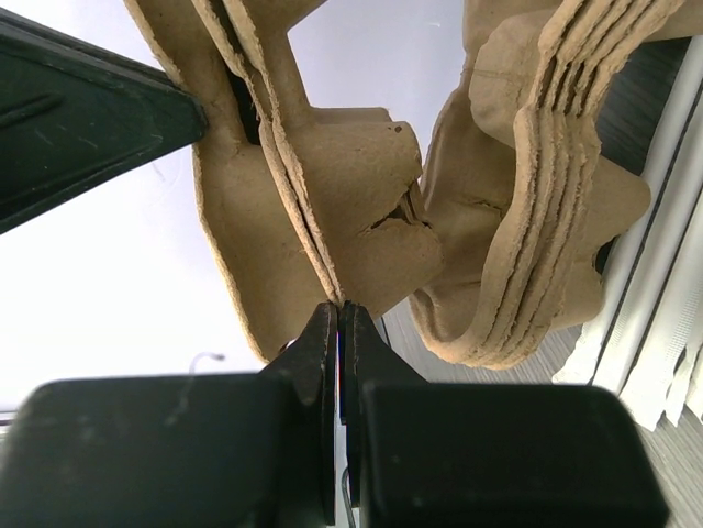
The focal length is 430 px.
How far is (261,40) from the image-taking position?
4.31 inches

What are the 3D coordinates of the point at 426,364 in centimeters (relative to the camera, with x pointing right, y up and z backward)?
(5.6, -7.6, -32.6)

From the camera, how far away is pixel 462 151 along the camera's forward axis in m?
0.17

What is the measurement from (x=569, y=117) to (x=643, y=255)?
63mm

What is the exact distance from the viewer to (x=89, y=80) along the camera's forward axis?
11.6 centimetres

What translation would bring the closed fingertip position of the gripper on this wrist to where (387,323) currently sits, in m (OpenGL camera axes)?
(0.035, -0.039, -0.261)

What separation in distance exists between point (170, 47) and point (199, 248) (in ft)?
1.18

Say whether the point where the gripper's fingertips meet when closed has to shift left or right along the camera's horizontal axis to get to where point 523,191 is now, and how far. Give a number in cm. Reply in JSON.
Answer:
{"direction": "right", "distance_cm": 5.1}

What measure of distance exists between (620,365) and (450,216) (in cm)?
8.5

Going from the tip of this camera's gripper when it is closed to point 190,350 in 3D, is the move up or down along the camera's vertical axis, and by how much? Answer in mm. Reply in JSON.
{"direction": "down", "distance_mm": 96}

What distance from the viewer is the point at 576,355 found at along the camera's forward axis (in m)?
0.18

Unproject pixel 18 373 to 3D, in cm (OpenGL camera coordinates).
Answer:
(-42.8, -14.0, -54.3)

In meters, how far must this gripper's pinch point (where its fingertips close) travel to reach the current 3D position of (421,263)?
0.03

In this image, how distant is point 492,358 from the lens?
150 millimetres

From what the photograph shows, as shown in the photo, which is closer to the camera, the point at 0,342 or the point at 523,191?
the point at 523,191

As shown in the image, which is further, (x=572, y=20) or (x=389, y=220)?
(x=389, y=220)

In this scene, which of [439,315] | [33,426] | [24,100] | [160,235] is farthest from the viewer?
[160,235]

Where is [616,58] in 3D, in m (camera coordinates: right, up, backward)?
(0.077, 0.059, -0.124)

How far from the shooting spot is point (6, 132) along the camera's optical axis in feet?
0.38

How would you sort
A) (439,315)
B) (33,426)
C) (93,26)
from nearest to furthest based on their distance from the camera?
(33,426), (439,315), (93,26)

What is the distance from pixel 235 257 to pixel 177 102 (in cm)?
4.9

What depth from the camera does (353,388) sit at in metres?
0.08

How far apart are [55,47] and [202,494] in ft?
0.43

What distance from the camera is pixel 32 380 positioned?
55.6 cm

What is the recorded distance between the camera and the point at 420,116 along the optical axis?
39.2 cm

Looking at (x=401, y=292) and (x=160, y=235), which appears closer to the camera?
(x=401, y=292)
